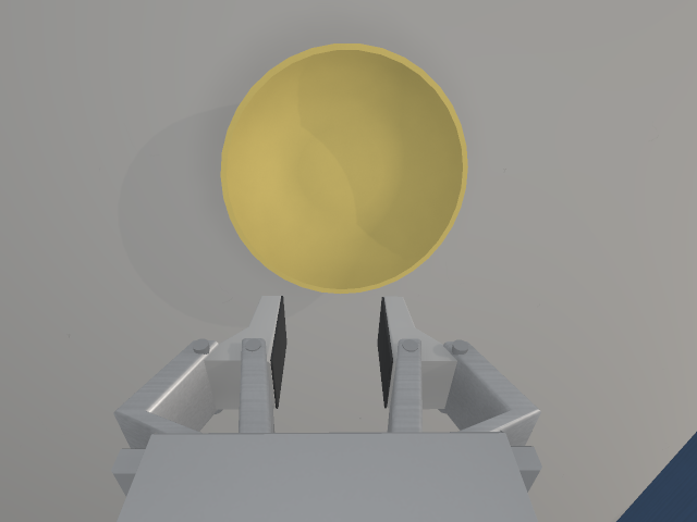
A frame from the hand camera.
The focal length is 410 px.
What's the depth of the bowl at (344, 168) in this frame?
About 10.1 in.

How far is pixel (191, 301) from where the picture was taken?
About 11.0 in.

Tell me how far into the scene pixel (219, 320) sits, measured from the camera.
About 11.4 in.

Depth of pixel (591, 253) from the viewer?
About 12.3 in.

